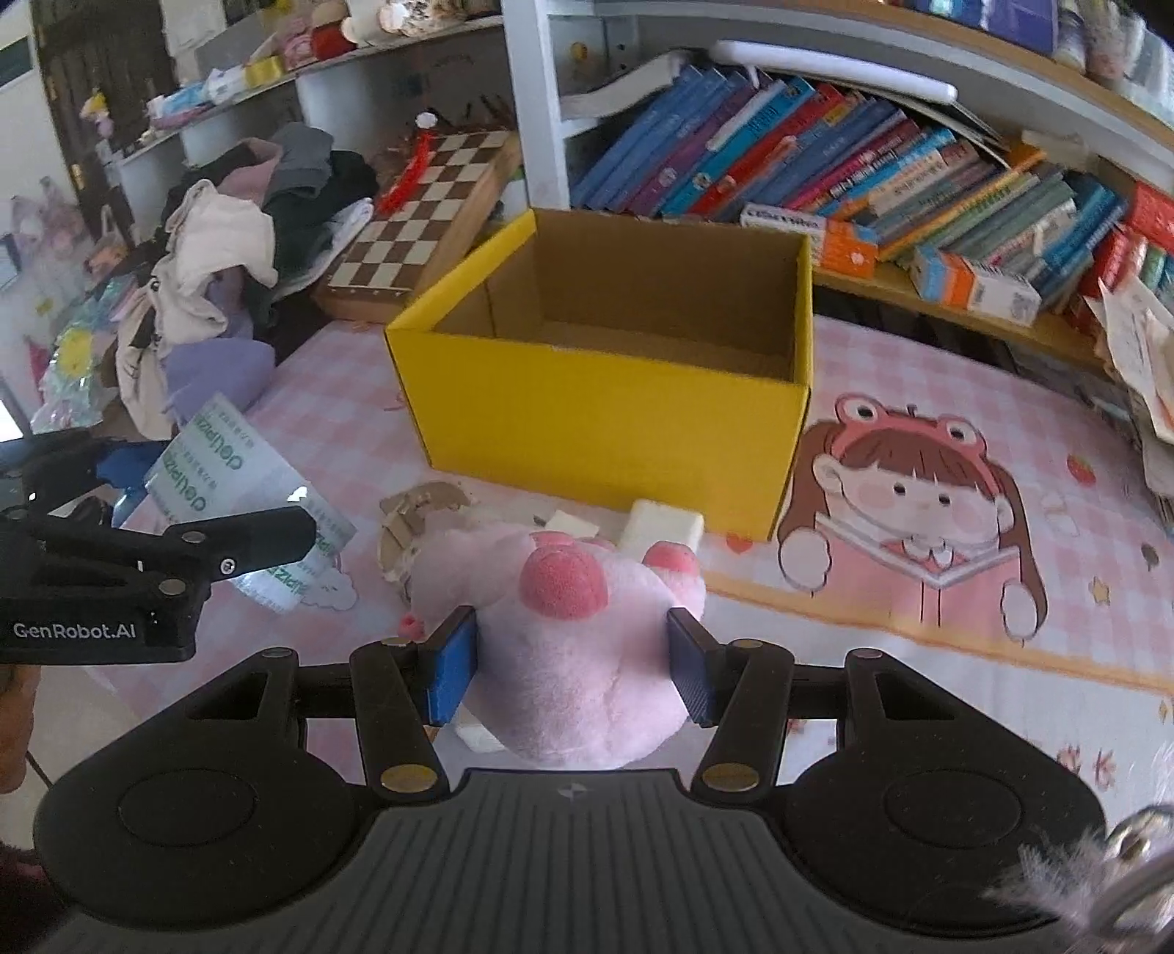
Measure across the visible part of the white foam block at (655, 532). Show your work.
Actual size ≈ 4.2 cm
Edge pixels: (625, 525), (699, 544)
Apparent size = sqrt((699 - 625)^2 + (544 - 525)^2) = 76 px
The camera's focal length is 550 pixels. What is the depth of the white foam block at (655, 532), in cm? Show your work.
Depth = focal length * actual size / apparent size = 550 * 4.2 / 76 = 30.4 cm
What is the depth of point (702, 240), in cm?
39.6
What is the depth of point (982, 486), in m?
0.329
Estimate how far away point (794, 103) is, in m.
0.420
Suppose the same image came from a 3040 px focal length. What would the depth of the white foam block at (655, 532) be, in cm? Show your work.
Depth = focal length * actual size / apparent size = 3040 * 4.2 / 76 = 168.0 cm
